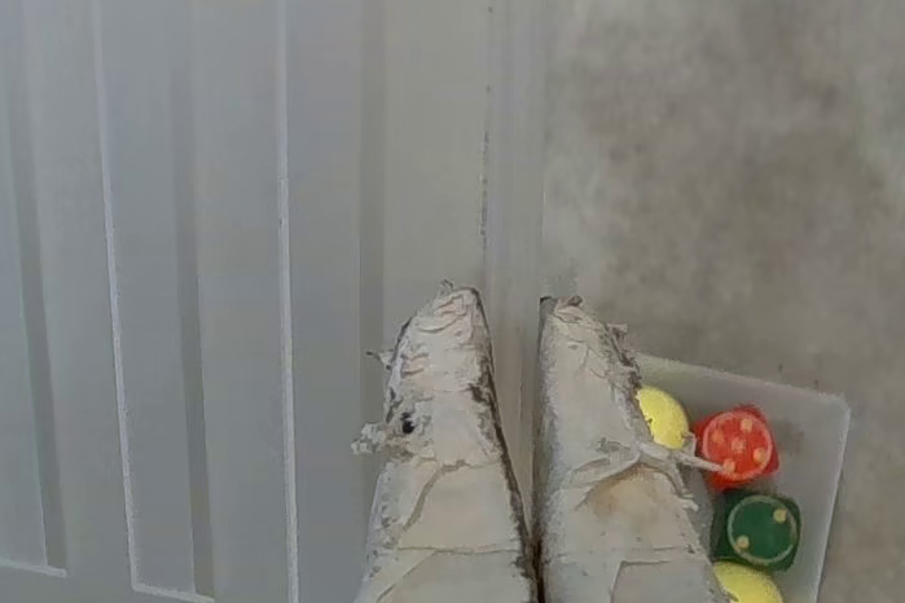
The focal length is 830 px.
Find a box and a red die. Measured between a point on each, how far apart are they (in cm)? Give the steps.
Box: at (829, 421), depth ≈ 55.2 cm
Red die: at (737, 444), depth ≈ 57.7 cm
Offset across the image ≈ 5.6 cm
Depth offset = 57.7 − 55.2 = 2.5 cm
Distance = √(offset across the image² + depth offset²) = √(5.6² + 2.5²) = 6.1 cm
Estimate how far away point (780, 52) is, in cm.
68.3
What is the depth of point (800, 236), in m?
0.652
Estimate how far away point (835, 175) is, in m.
0.657
